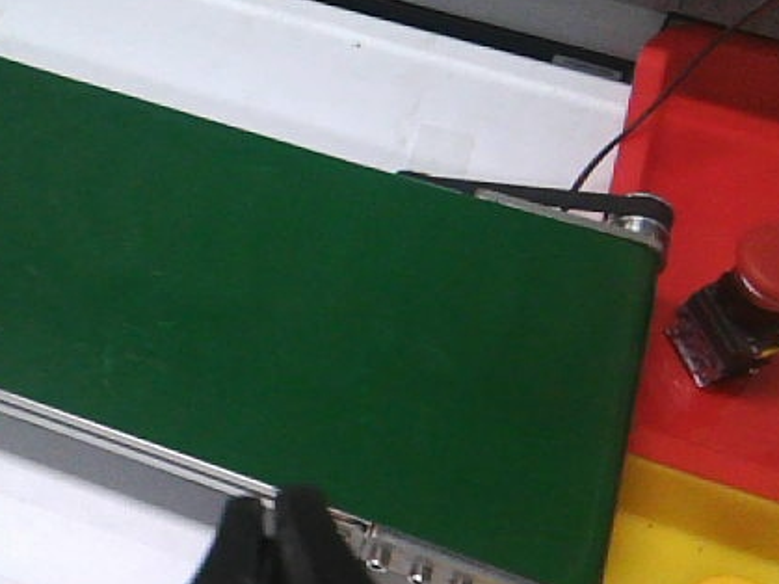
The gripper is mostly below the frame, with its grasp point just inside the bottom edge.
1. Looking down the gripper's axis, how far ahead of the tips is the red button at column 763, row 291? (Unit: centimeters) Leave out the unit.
23.8
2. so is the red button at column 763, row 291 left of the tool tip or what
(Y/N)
N
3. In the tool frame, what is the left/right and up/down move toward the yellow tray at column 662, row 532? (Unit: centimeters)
right 15.8 and down 14.5
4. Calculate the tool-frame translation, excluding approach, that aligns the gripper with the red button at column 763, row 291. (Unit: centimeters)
right 18.6 and down 4.4
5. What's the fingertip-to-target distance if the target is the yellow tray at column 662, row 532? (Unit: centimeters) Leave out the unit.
31.1
